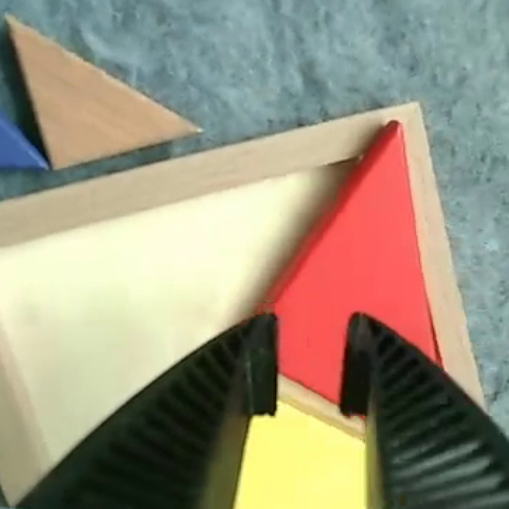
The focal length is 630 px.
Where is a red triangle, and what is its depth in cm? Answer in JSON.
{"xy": [361, 257], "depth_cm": 15.8}
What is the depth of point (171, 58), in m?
0.154
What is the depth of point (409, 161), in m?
0.164
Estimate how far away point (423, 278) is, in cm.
16.9
